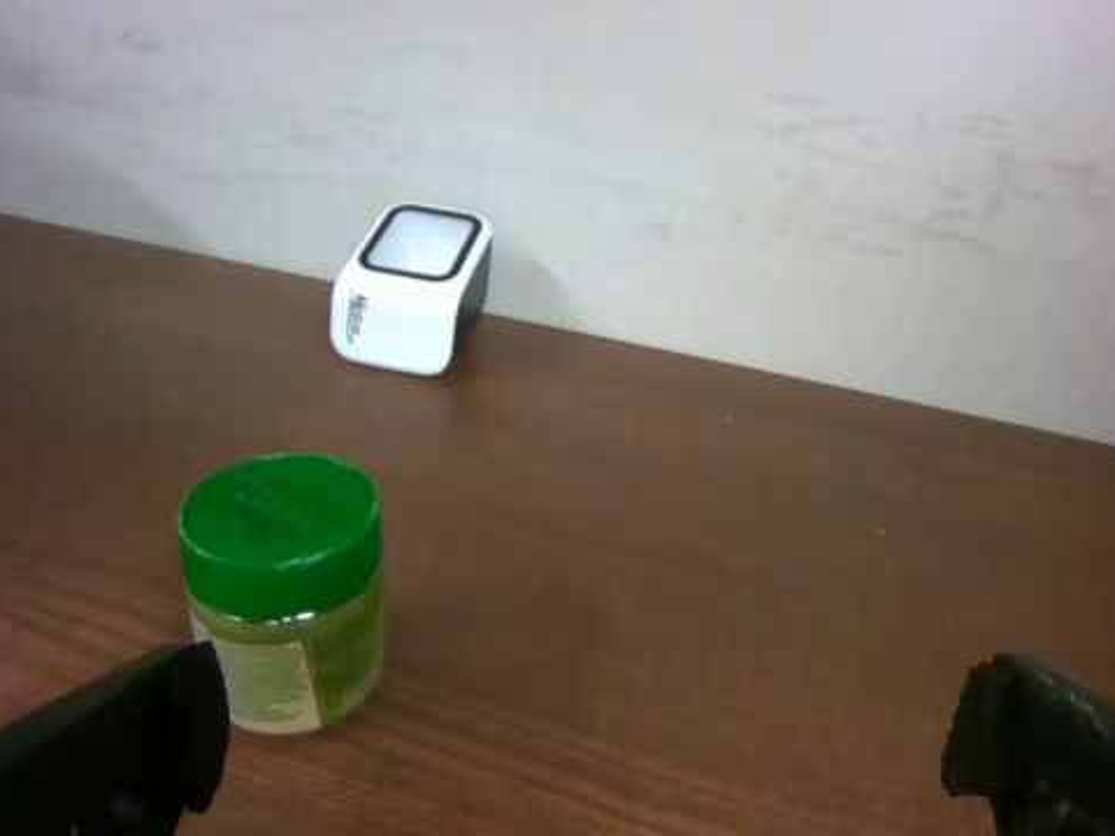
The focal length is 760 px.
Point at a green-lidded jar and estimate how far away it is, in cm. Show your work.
Location: (279, 519)
Edges: (277, 456), (287, 732)
Size in pixels = sqrt((287 - 277)^2 + (732 - 456)^2) = 276 px
True size ≈ 10.0 cm
Distance from the camera = focal length * true size / size in pixels = 760 * 10.0 / 276 = 27.5 cm
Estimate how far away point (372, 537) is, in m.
0.262
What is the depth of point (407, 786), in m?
0.268
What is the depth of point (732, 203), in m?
0.568
